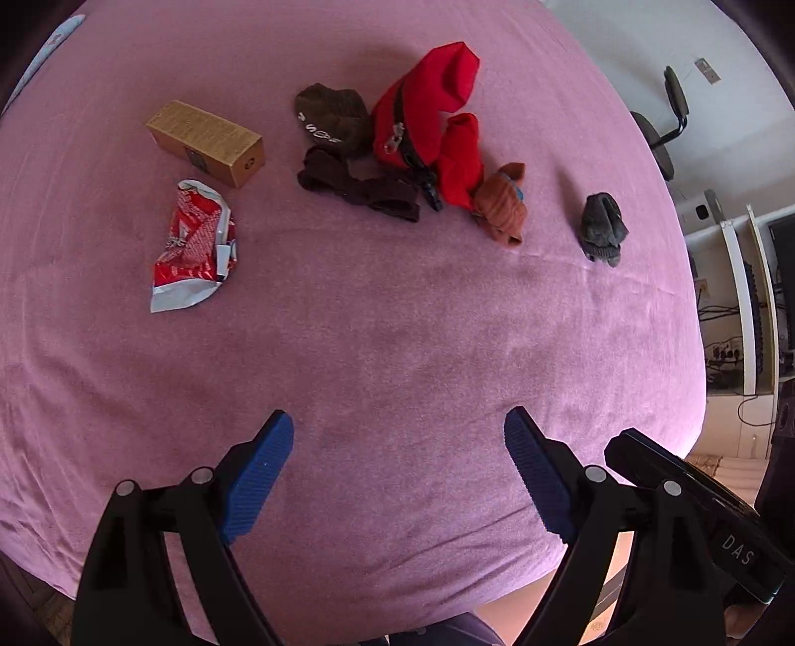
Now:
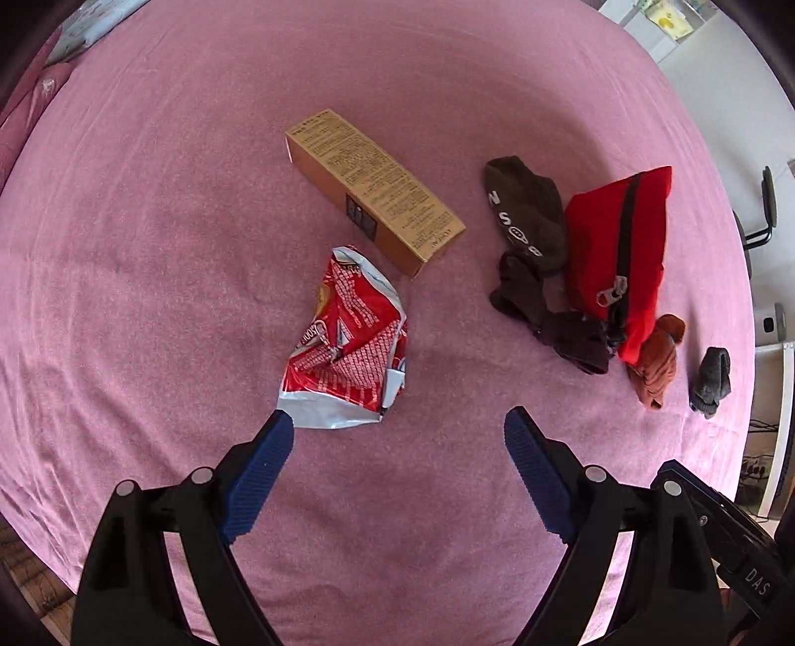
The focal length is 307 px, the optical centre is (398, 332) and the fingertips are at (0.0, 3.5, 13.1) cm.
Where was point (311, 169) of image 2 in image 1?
[165, 141]
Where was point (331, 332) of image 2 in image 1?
[176, 231]
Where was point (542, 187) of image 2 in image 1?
[342, 97]
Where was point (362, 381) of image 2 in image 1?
[199, 257]
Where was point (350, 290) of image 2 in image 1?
[187, 202]
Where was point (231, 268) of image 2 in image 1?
[122, 224]
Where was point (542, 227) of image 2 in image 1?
[340, 122]
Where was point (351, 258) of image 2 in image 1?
[189, 184]
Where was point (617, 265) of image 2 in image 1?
[395, 119]
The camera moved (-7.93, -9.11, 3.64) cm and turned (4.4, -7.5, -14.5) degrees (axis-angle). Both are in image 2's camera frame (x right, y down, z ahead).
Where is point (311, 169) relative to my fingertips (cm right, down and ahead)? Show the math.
Match in image 1: (165, 141)
Lens distortion: too large to triangulate
Estimated depth ≈ 17.3 cm
Right of the camera ≈ -5.7 cm
Down from the camera ≈ -10.6 cm
From the fingertips = (right, down, depth) - fingertips = (-5.7, -10.6, 17.3) - (0.0, 3.5, 13.1) = (-5.7, -14.1, 4.2) cm
Is that point where the fingertips would close? no
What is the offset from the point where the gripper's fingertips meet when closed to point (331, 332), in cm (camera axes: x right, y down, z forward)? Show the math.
Match in image 1: (176, 231)
Lens distortion: too large to triangulate
Estimated depth ≈ 15.8 cm
Right of the camera = (x - centre x) * depth / focal length = (331 - 398) * 15.8 / 307 = -3.4 cm
Down from the camera = (y - centre y) * depth / focal length = (332 - 332) * 15.8 / 307 = 0.0 cm
From the fingertips = (right, down, depth) - fingertips = (-3.4, 0.0, 15.8) - (0.0, 3.5, 13.1) = (-3.4, -3.5, 2.7) cm
Is that point where the fingertips would close? no
